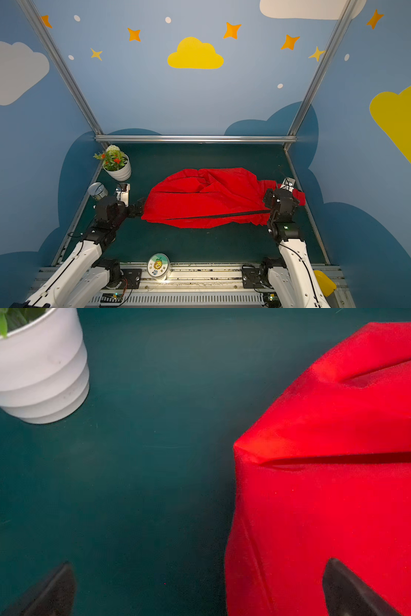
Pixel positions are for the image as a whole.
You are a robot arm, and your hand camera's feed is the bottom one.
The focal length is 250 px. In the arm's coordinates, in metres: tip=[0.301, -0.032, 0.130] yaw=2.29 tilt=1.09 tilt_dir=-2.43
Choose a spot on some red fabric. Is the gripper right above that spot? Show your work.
Red fabric: at (403, 490)
Where the gripper would land: (193, 597)
Error right in the image: about 0.156 m
Error up in the image: about 0.057 m
Image right, in the arm's axes = (cos(yaw), sin(yaw)) = (cos(2.29), sin(2.29)) = (-0.659, 0.752)
Image up, in the arm's axes = (-sin(yaw), cos(yaw)) = (-0.752, -0.659)
Move = error right * image right + error up * image up = 0.156 * (-0.659, 0.752) + 0.057 * (-0.752, -0.659) = (-0.146, 0.080) m
New position = tip + move = (0.301, -0.032) + (-0.146, 0.080) = (0.155, 0.048) m
Length of the move = sqrt((-0.146)^2 + 0.080^2) = 0.166 m
Lined up (within 0.02 m)? 0.166 >= 0.02, so no
